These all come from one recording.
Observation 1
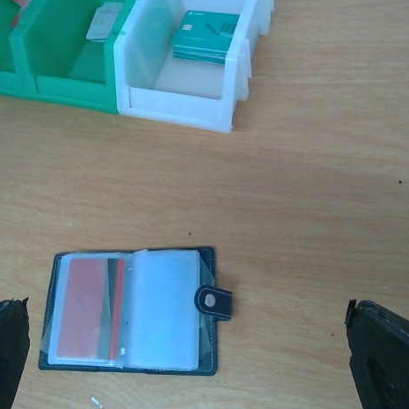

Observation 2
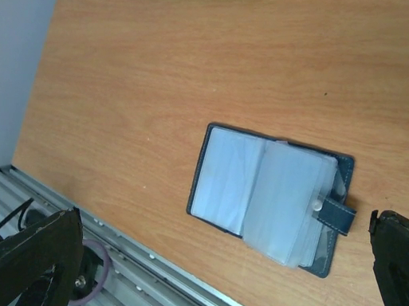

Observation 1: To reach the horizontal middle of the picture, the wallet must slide right.
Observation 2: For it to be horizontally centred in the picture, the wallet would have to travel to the left.
